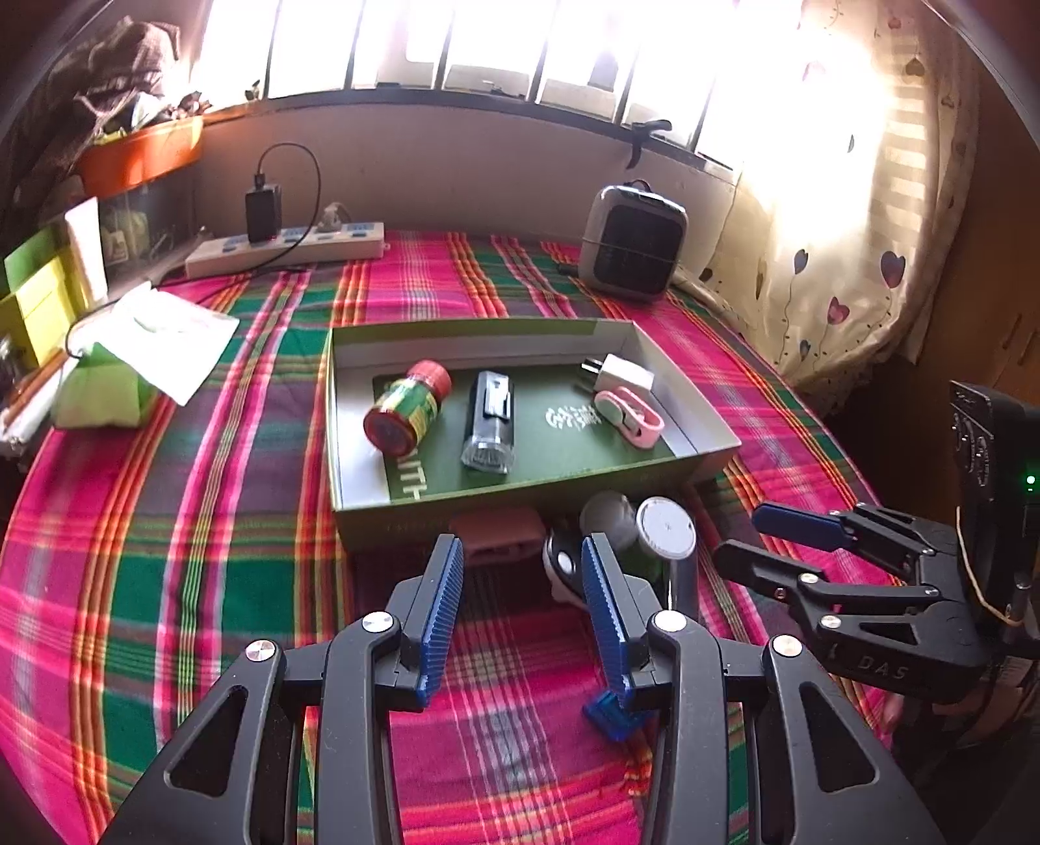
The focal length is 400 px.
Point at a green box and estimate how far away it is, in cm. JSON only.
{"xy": [572, 455], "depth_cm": 24.5}
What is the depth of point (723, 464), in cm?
24.5
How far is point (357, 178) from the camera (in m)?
0.472
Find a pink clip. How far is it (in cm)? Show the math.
Pixel: (623, 409)
Opposite edges: (605, 390), (656, 441)
Apparent size = √((656 − 605)² + (441 − 390)²) = 72 px
Actual size ≈ 4.9 cm
Distance from the camera = focal length × actual size / apparent size = 400 × 4.9 / 72 = 27.2 cm
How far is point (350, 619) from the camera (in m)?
0.151
